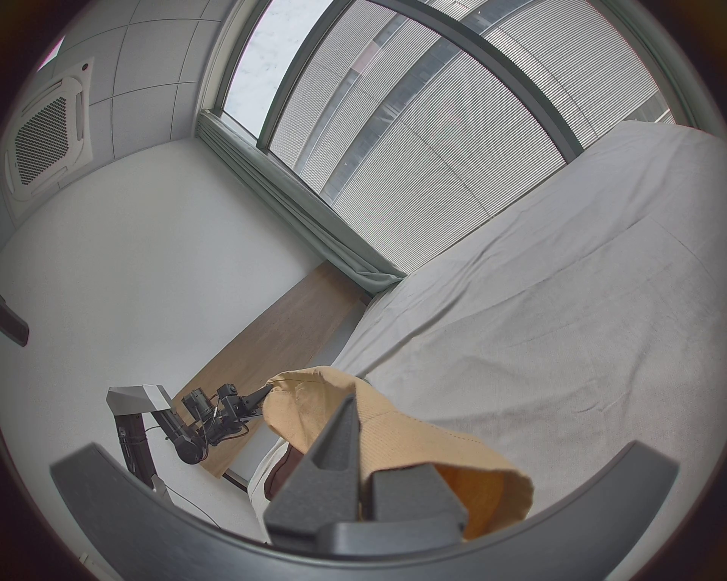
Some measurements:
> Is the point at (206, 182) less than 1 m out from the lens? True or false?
False.
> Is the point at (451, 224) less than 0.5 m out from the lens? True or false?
False.
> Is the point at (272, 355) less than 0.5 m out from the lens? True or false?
False.
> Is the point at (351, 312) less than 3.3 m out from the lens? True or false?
True.
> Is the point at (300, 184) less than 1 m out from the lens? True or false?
False.
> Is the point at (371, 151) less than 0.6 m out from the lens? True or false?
False.
